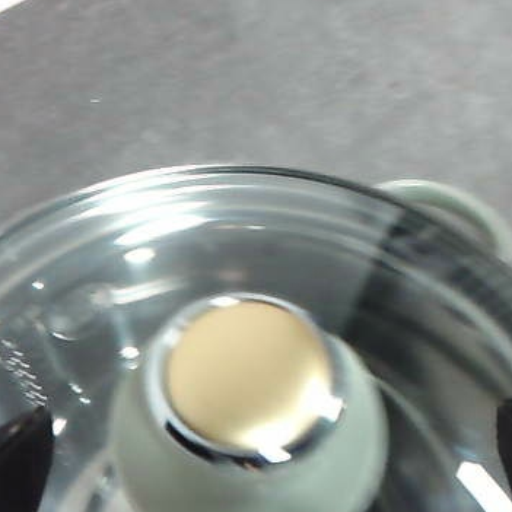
alignment offset from the tool axis to the knob	left by 6 millimetres, then down by 13 millimetres
fingers to the lid forward along the approach axis	112 millimetres
fingertip advance needed to reach the knob	18 millimetres
the lid left-right relation to gripper	left
